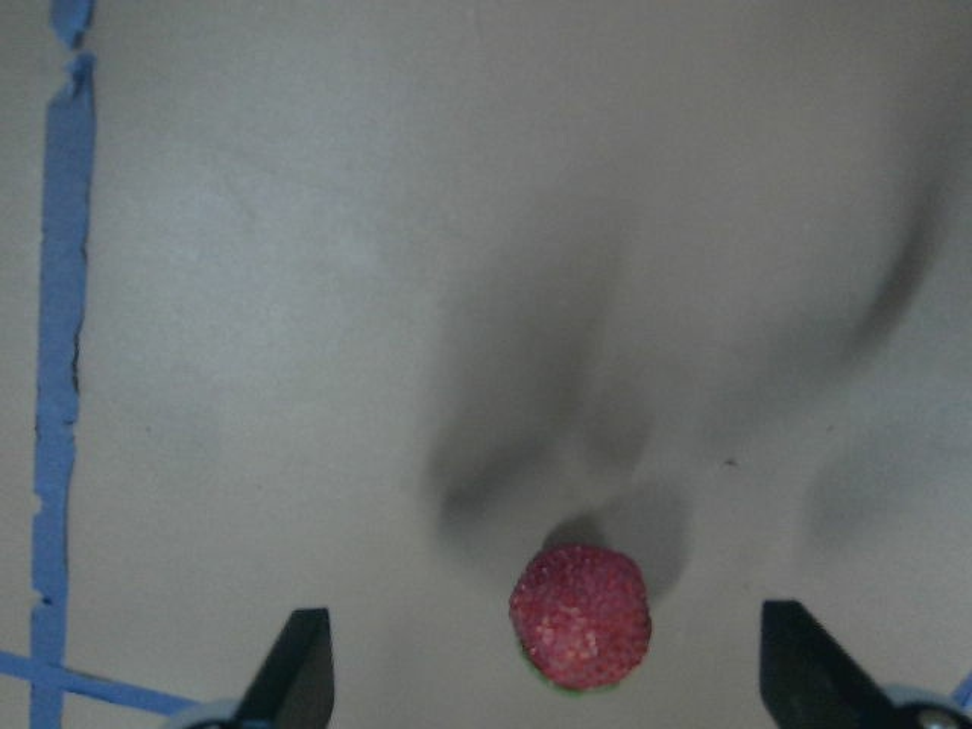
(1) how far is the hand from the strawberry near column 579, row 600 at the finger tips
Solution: 1.5 centimetres
